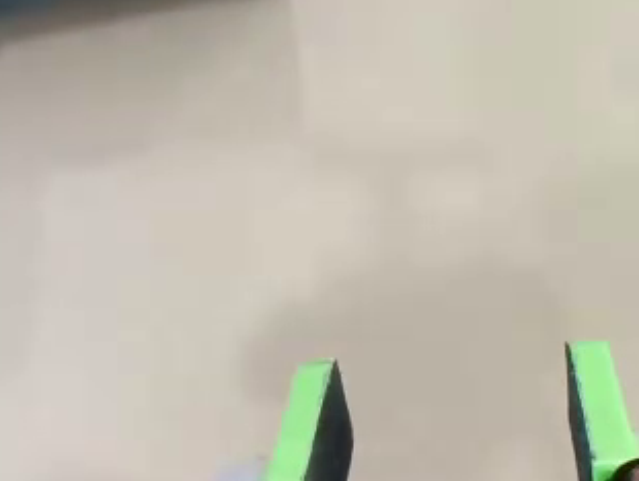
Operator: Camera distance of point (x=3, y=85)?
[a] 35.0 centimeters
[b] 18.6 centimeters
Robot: [a]
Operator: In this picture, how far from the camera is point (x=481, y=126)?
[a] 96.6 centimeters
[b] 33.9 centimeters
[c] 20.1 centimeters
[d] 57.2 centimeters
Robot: [b]
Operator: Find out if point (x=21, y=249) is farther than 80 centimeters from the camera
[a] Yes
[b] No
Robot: [b]
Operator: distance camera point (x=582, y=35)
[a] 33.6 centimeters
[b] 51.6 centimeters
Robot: [a]
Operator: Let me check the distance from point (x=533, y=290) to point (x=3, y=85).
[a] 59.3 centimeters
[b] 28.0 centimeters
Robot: [b]
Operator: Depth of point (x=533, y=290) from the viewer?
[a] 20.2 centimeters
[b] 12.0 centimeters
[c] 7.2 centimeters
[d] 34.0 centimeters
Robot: [d]
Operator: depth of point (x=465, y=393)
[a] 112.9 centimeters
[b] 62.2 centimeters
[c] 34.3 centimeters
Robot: [c]
